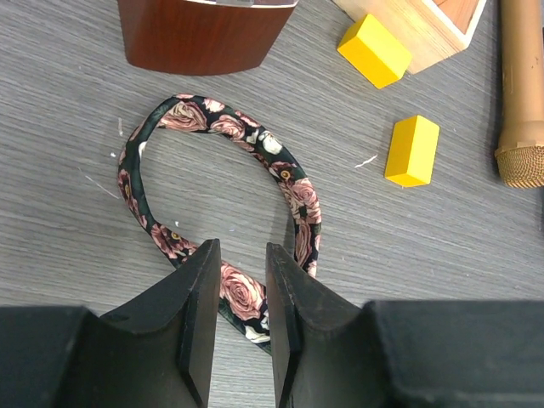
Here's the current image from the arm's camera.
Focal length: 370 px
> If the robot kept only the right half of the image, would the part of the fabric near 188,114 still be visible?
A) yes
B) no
B) no
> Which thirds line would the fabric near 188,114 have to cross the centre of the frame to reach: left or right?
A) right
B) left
A) right
